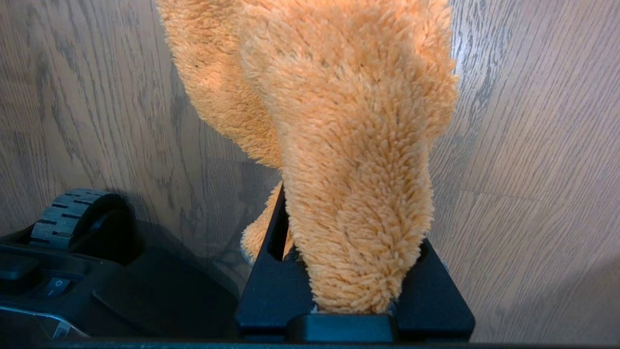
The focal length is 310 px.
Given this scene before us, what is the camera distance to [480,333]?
55.7cm

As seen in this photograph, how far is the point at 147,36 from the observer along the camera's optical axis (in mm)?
396

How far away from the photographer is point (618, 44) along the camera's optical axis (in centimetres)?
35.7

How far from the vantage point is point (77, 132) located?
45.6cm

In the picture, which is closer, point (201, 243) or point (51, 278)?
point (51, 278)

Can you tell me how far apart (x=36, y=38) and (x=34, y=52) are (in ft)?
0.07

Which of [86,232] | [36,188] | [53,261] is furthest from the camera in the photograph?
[36,188]

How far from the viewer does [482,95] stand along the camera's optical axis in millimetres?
385

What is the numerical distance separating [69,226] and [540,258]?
67.7 cm

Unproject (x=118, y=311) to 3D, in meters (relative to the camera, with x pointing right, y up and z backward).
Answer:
(-0.202, -0.142, -0.321)

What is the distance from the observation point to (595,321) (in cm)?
52.6

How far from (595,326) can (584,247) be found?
6.93 inches

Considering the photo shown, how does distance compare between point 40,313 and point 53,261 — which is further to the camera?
point 53,261

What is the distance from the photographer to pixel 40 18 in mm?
396

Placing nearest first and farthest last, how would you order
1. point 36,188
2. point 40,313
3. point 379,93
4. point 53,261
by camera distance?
point 379,93, point 40,313, point 53,261, point 36,188

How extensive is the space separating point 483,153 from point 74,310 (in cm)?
49.7

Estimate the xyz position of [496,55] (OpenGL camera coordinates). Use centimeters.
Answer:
(22.1, 14.4, -36.5)

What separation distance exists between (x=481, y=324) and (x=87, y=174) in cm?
71.1

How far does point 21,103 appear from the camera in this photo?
44.3 centimetres

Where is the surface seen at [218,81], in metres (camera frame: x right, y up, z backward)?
(-0.027, 0.027, -0.088)

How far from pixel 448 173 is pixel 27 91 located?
1.986 ft

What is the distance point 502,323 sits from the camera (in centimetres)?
54.3

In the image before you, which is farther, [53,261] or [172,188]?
[172,188]
